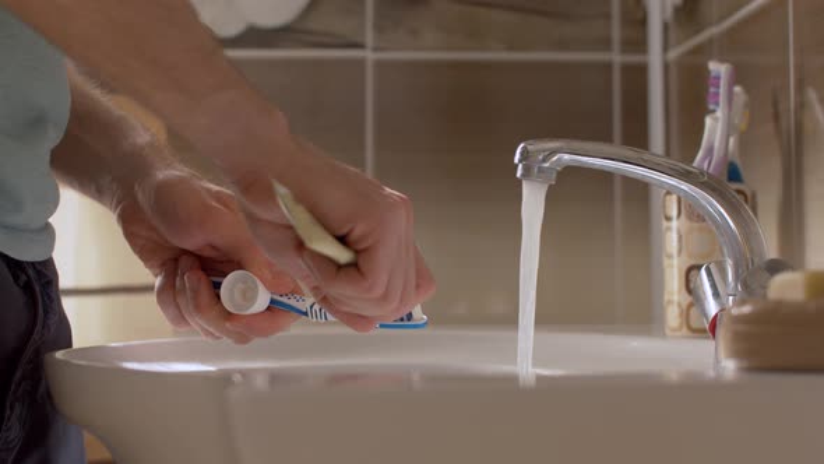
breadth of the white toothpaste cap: 29 mm
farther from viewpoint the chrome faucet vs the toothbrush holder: the toothbrush holder
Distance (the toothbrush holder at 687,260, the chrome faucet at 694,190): 281 mm
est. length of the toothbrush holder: 136 mm
